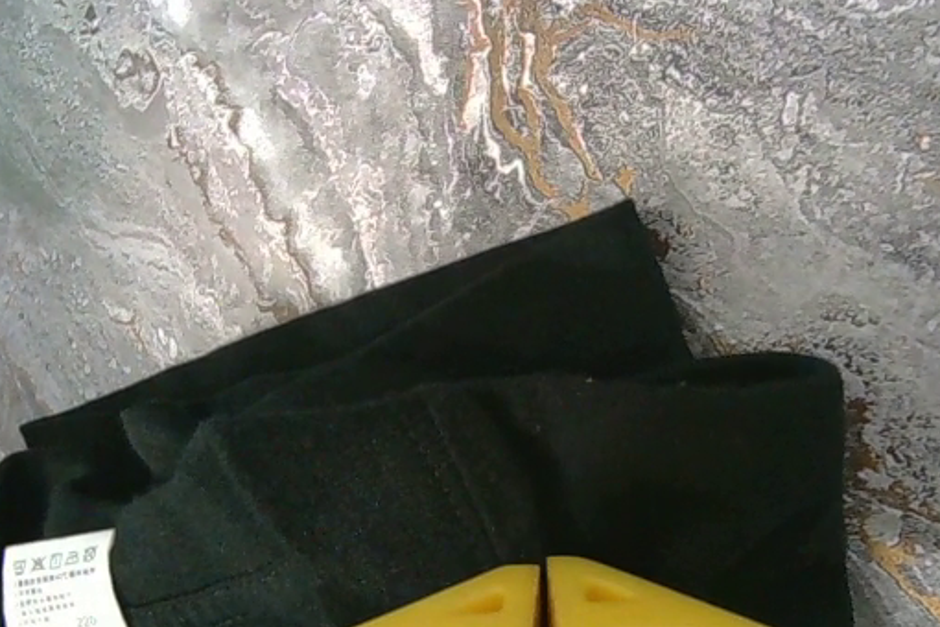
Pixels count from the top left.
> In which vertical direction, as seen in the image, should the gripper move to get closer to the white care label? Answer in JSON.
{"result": "down"}
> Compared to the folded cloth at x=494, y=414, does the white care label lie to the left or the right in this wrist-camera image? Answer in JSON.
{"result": "left"}
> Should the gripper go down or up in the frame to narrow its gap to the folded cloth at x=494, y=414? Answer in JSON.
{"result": "up"}
